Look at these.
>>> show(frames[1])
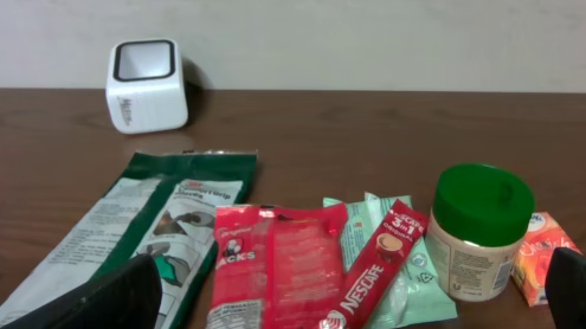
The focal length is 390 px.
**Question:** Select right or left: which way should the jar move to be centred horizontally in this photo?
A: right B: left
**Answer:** B

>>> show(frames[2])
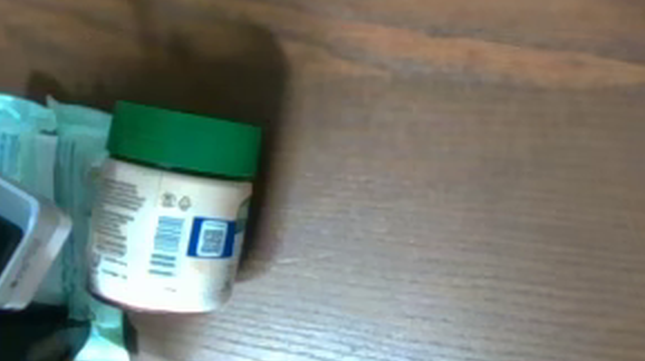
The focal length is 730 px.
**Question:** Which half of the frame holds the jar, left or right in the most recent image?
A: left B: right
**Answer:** A

